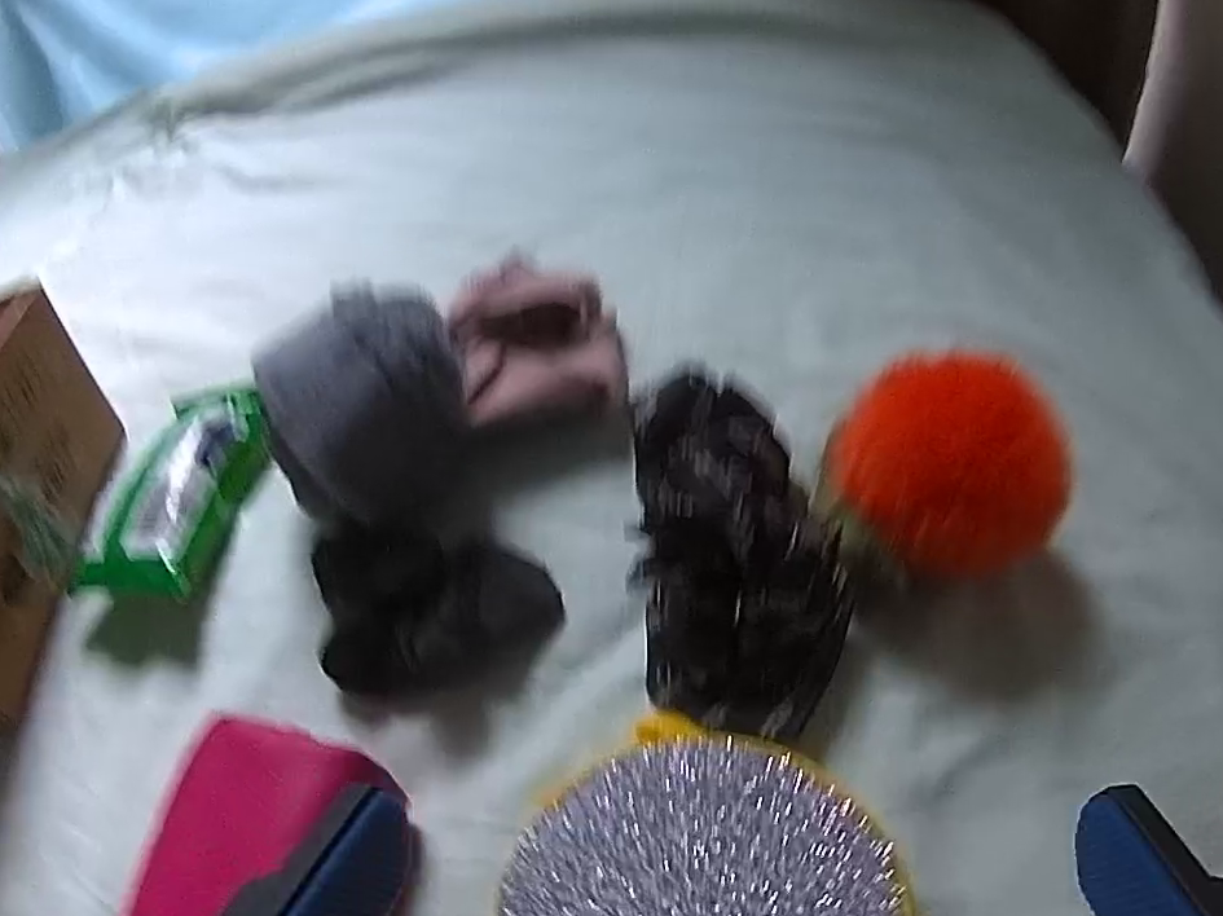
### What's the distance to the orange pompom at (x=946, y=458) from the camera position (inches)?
8 inches

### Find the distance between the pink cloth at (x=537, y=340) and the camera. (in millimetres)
276 millimetres

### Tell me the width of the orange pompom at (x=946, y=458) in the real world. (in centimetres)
7 centimetres

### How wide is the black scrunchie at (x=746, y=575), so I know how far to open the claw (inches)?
2 inches

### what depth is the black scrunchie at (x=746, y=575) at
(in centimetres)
21 centimetres

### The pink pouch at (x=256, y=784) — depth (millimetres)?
169 millimetres

